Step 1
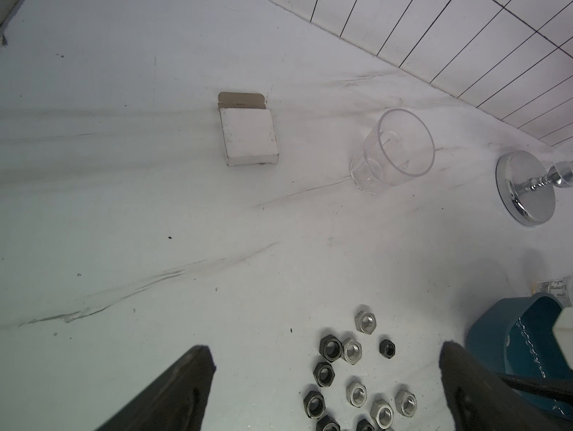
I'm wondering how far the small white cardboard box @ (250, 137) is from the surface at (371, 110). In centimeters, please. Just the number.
21.3
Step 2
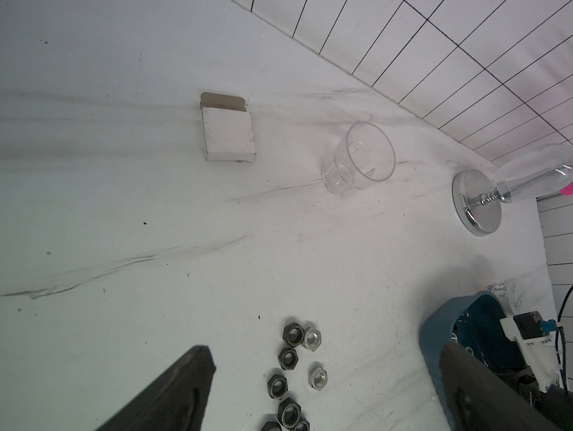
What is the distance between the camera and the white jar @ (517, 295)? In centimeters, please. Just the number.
40.7
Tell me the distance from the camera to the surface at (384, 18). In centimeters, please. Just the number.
38.8
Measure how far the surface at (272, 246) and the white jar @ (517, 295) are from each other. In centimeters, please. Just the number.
47.5
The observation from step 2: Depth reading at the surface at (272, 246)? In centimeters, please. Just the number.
32.9
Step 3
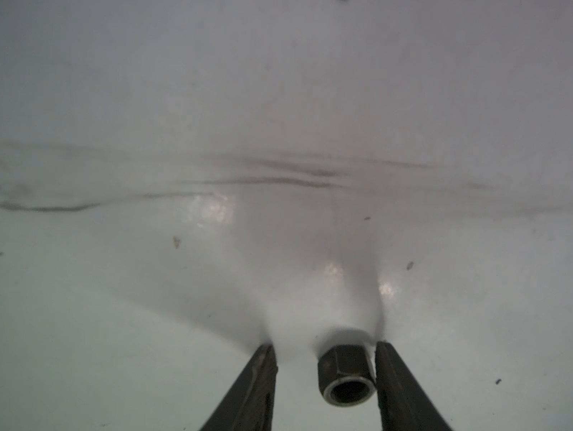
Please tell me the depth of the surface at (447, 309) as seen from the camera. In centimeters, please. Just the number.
8.2
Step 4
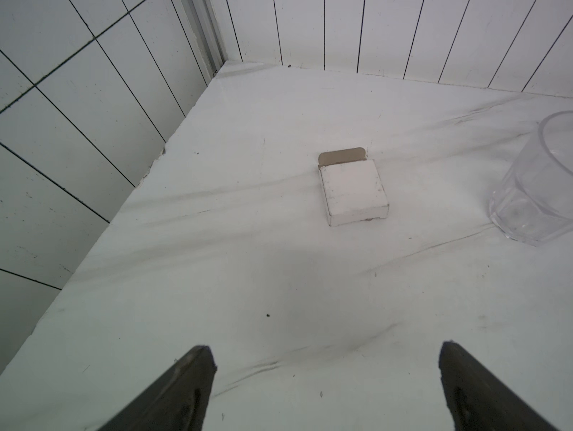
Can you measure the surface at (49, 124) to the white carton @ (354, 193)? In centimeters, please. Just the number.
30.5
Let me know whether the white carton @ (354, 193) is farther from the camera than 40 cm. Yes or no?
No
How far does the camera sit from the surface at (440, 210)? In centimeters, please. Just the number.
23.1
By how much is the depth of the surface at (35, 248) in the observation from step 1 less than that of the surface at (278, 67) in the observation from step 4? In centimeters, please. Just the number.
14.8
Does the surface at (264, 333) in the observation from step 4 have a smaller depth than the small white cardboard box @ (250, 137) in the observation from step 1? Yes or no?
Yes
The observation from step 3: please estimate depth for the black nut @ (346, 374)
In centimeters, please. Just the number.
8.6
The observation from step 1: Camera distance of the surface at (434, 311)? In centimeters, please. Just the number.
33.0
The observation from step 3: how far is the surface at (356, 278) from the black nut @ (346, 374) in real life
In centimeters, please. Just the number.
3.6
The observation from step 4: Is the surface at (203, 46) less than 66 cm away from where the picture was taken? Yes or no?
Yes
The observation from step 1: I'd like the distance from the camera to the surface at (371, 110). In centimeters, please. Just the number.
38.1
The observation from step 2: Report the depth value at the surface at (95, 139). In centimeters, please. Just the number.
29.0
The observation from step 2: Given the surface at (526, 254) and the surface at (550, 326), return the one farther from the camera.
surface at (526, 254)
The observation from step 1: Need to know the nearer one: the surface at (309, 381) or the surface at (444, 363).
surface at (444, 363)
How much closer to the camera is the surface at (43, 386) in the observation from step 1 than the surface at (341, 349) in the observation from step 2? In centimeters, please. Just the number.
10.4
